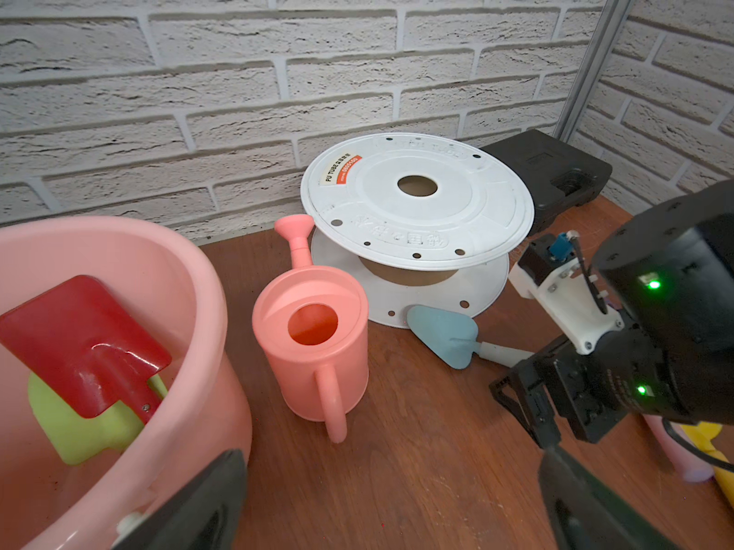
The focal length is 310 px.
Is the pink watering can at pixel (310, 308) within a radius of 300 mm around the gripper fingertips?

yes

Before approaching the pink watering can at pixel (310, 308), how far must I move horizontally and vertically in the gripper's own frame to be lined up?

71 mm to the left, then 48 mm down

